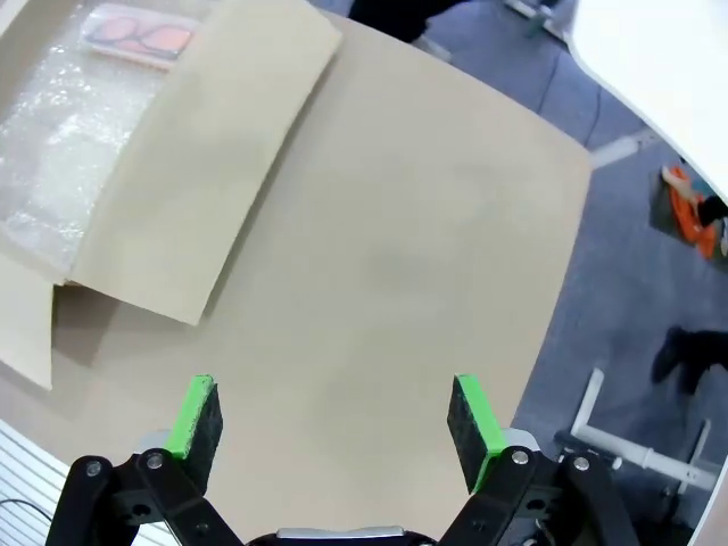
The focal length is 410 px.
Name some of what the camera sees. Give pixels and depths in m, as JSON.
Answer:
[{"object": "pink case", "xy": [142, 32], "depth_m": 0.346}, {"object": "bubble wrap", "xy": [46, 137], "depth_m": 0.341}]

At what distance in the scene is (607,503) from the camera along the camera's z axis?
72mm

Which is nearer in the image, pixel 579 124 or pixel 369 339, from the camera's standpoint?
pixel 369 339

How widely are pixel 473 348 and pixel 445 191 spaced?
170mm

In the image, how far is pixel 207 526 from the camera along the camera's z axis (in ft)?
0.221

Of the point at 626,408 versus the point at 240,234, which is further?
the point at 626,408

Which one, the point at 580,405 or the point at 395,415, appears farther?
the point at 580,405

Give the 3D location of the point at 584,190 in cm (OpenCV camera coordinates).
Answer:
(27.8, -11.4, 46.1)

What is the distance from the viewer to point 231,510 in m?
0.369

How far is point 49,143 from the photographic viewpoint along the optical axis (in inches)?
13.47

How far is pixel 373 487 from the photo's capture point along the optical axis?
39.6cm

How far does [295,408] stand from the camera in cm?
38.7

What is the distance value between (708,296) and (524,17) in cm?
164.5

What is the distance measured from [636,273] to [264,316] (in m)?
1.678

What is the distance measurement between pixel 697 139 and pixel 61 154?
95.3 cm

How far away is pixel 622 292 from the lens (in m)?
1.474

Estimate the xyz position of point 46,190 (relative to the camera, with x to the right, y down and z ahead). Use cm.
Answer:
(-34.4, -9.7, 34.1)

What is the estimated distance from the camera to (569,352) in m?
1.413
